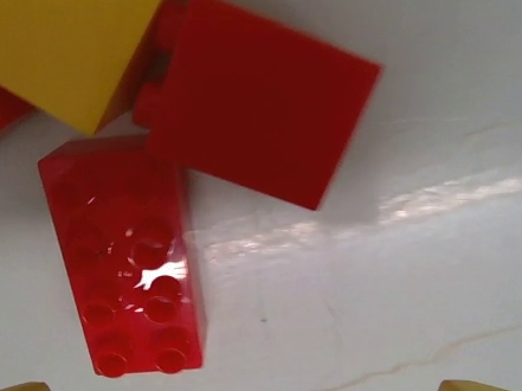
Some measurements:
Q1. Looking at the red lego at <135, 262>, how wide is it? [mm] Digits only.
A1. 30

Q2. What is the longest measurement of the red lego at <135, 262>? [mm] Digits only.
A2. 63

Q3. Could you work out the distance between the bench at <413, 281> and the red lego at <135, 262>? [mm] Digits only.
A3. 84

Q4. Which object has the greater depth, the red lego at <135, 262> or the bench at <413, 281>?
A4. bench

